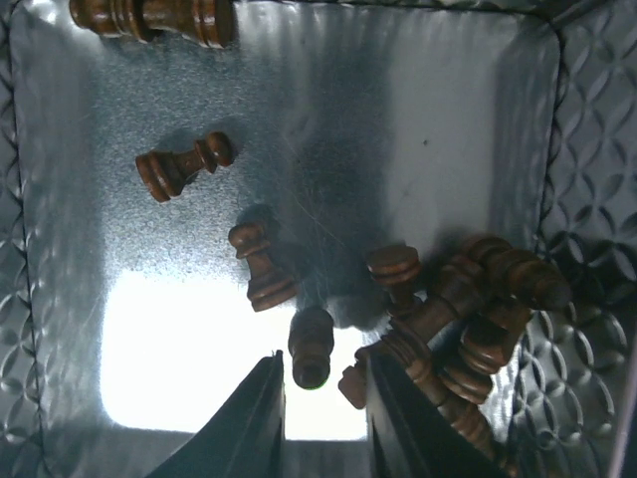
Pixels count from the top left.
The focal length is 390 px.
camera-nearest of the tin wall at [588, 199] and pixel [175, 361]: tin wall at [588, 199]
